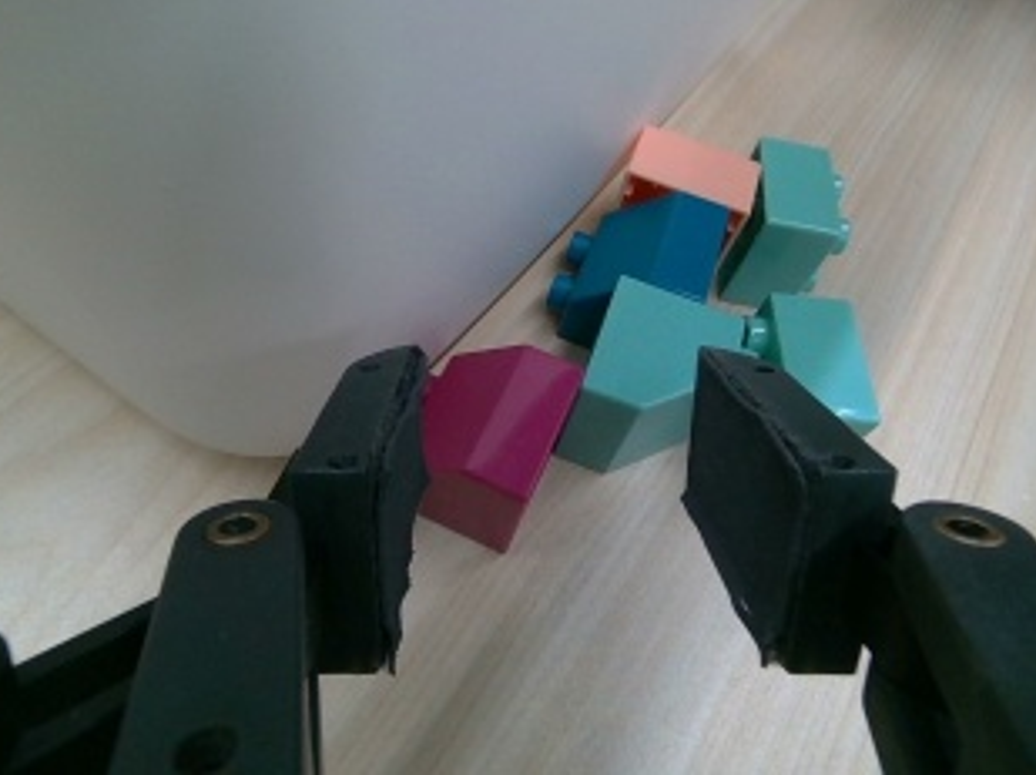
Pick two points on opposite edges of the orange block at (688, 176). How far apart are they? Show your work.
Real size: about 3.2 cm
Edge pixels: (627, 161), (754, 193)
Apparent size = sqrt((754 - 627)^2 + (193 - 161)^2) = 131 px
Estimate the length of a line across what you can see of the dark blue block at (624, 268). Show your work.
Real size: about 4.6 cm
Edge pixels: (548, 299), (726, 228)
Apparent size = sqrt((726 - 548)^2 + (299 - 228)^2) = 192 px
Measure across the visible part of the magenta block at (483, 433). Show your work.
Real size: about 4.1 cm
Edge pixels: (444, 524), (522, 346)
Apparent size = sqrt((522 - 444)^2 + (524 - 346)^2) = 194 px
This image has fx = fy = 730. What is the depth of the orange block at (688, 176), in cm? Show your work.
Distance from the camera = focal length * real size / apparent size = 730 * 3.2 / 131 = 17.8 cm
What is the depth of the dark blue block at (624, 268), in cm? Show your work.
Distance from the camera = focal length * real size / apparent size = 730 * 4.6 / 192 = 17.5 cm
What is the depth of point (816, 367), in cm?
15.2
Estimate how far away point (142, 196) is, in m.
0.09
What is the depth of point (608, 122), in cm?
17.7
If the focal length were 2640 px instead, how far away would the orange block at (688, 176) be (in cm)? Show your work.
Distance from the camera = focal length * real size / apparent size = 2640 * 3.2 / 131 = 64.5 cm
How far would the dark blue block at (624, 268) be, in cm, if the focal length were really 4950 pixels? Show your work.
Distance from the camera = focal length * real size / apparent size = 4950 * 4.6 / 192 = 118.6 cm
